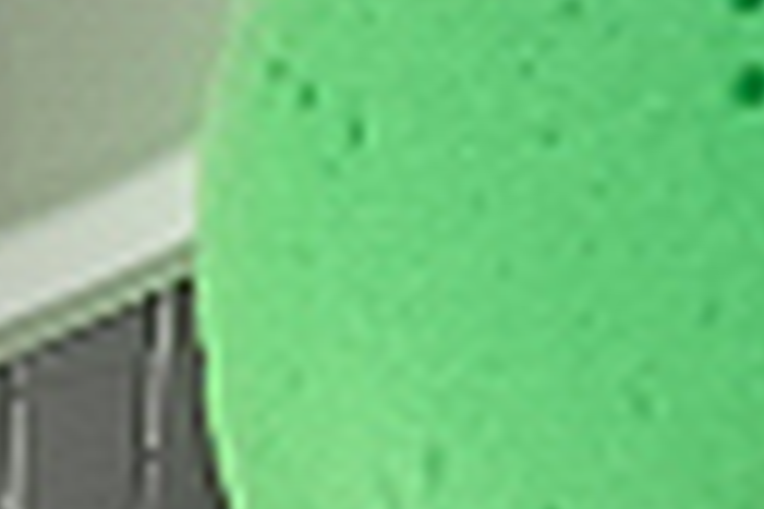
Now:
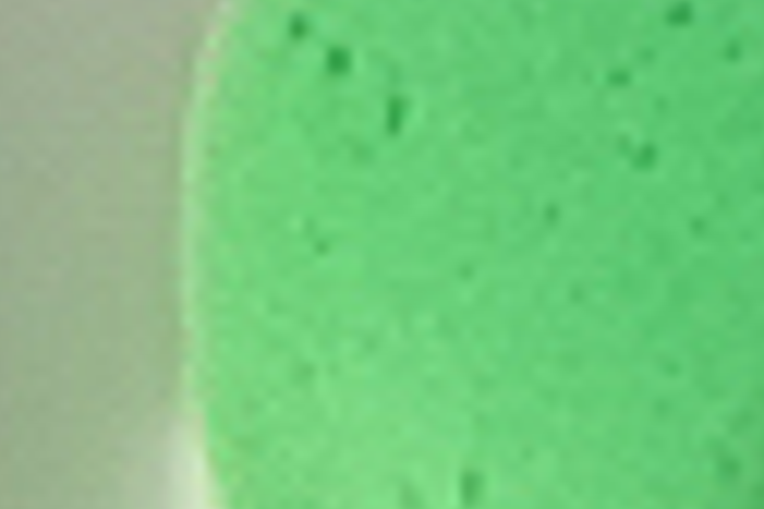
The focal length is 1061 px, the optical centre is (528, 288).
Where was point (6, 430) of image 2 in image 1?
out of view
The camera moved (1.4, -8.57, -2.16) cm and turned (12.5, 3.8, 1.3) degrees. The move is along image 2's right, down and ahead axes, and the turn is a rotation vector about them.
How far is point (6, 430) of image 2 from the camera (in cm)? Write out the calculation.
In image 1: out of view, so can't triangulate
Estimated depth ≈ 18.1 cm
